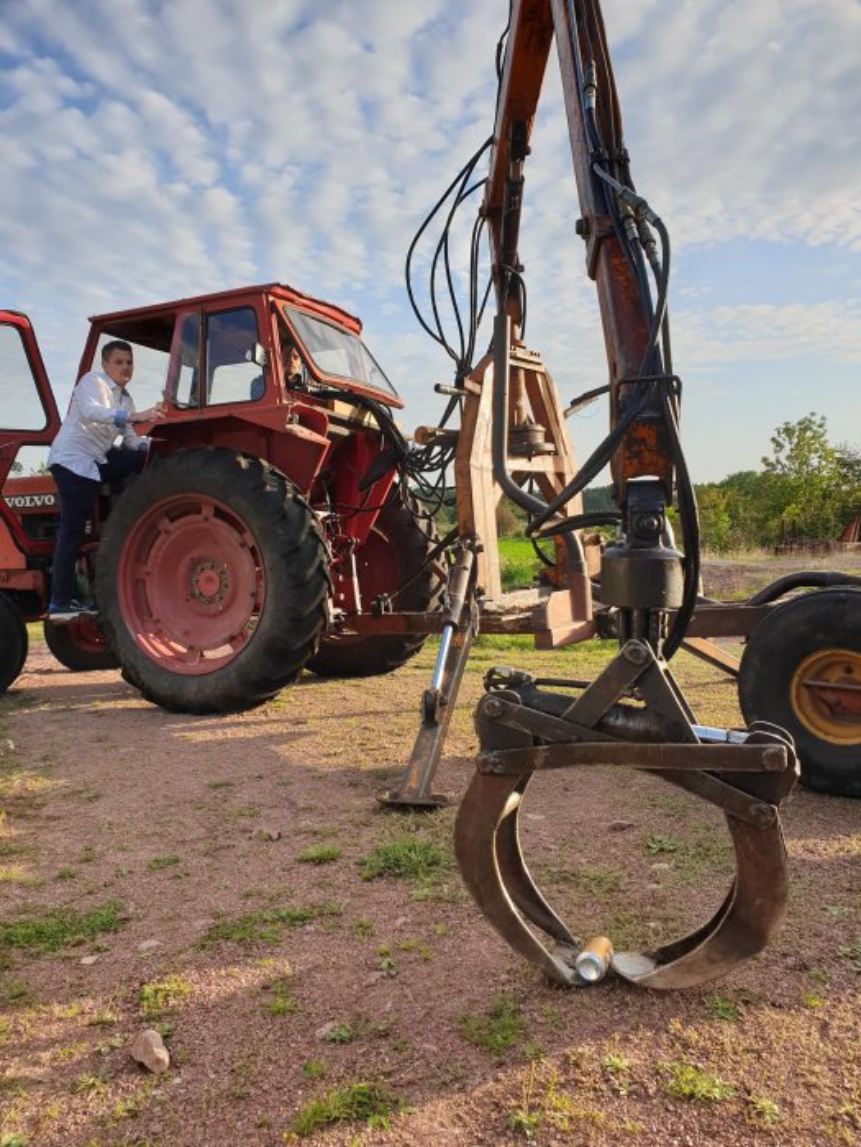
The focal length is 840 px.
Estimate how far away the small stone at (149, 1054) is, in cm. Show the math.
Edges: (150, 1029), (150, 1073)
Actual size ≈ 9.5 cm
Size in the image = 1073 - 1029 = 44 px
Depth = focal length × actual size / size in the image = 840 × 9.5 / 44 = 181.4 cm
